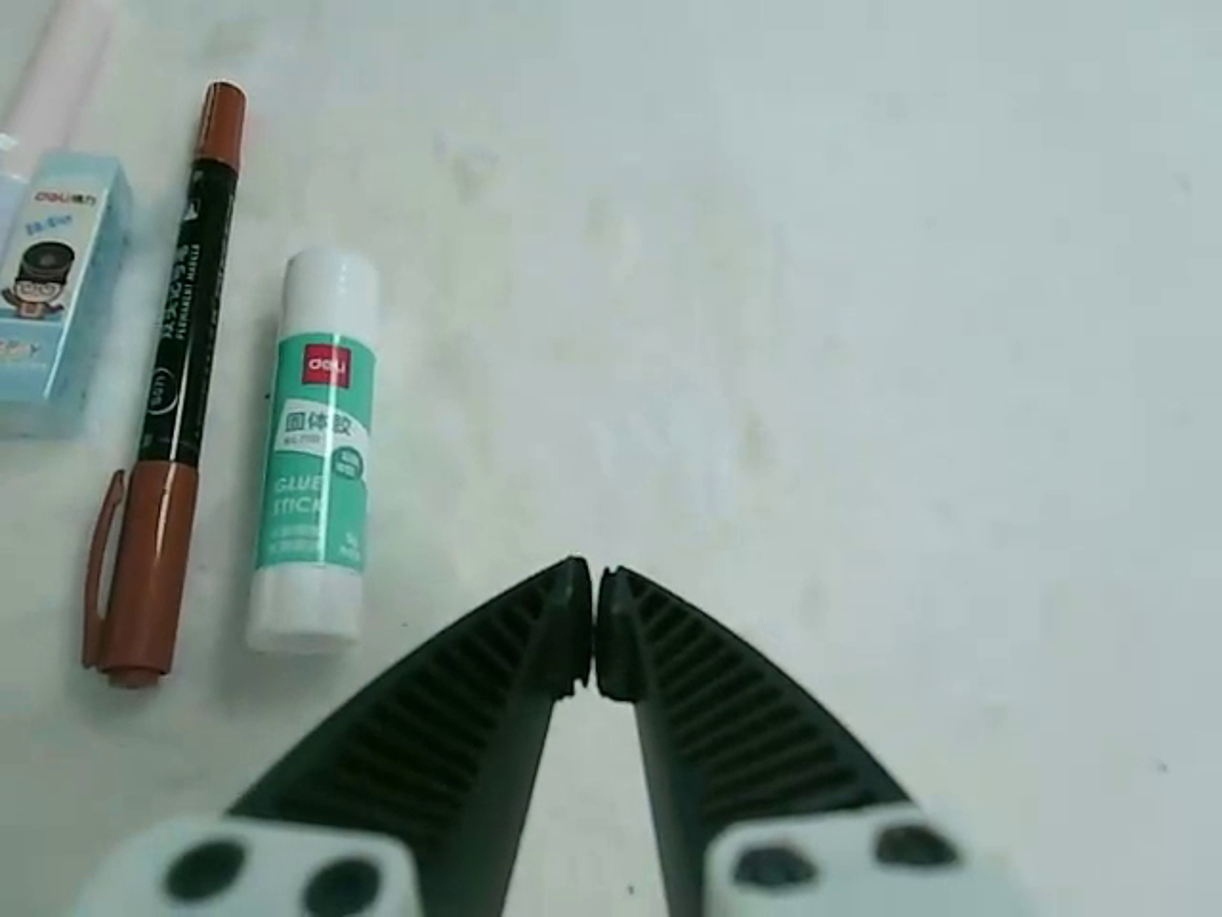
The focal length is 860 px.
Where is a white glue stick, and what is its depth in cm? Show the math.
Pixel: (316, 449)
Endpoints: (302, 653), (330, 251)
Size in the image = sqrt((330 - 302)^2 + (653 - 251)^2) = 403 px
Actual size: about 8.5 cm
Depth = focal length * actual size / size in the image = 860 * 8.5 / 403 = 18.1 cm
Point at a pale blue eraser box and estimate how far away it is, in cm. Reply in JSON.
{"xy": [56, 287], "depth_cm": 17.5}
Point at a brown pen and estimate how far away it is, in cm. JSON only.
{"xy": [174, 383], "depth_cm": 17.7}
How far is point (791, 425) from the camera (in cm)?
21.0
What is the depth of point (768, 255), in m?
0.229
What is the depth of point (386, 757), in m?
0.091
